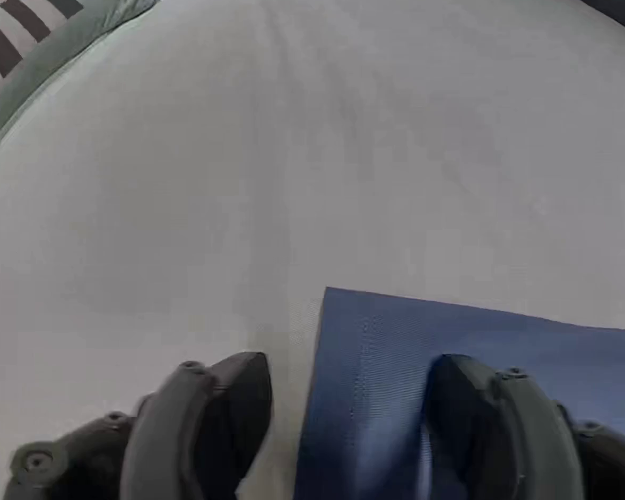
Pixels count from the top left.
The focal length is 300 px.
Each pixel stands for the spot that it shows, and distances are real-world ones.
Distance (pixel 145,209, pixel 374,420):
151 mm
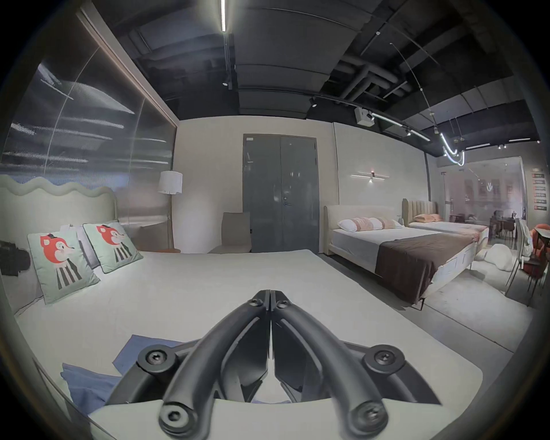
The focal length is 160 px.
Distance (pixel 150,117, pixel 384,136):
5021 mm
